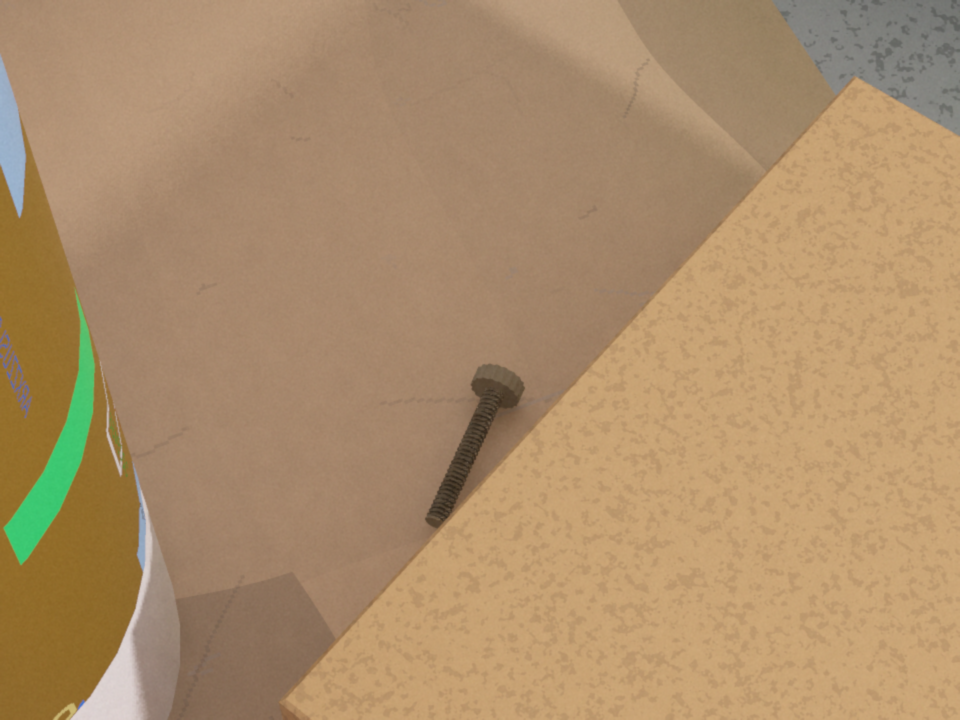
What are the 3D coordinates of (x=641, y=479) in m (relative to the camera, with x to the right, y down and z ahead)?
(0.025, 0.018, 0.304)

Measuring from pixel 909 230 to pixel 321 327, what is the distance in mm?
115

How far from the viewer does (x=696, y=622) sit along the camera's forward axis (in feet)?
0.957

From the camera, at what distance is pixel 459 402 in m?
0.372

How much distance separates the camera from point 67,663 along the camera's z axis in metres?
0.286

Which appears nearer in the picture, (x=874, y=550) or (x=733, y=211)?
(x=874, y=550)

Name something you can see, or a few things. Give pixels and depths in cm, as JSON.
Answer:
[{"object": "bolt", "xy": [493, 397], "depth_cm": 36.5}]

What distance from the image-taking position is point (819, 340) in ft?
1.041

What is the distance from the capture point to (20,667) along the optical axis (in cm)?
27.4

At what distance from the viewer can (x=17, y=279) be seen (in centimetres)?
23.1

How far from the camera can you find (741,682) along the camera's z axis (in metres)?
0.287

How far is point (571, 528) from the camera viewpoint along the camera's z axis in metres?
0.300

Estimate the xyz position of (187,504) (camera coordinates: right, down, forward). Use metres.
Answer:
(-0.053, 0.026, 0.361)

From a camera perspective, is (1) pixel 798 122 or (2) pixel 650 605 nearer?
(2) pixel 650 605

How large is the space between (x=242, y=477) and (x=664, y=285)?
90mm

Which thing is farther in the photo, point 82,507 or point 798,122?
point 798,122

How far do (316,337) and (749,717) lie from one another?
0.430ft

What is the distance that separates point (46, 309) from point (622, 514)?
0.099 meters
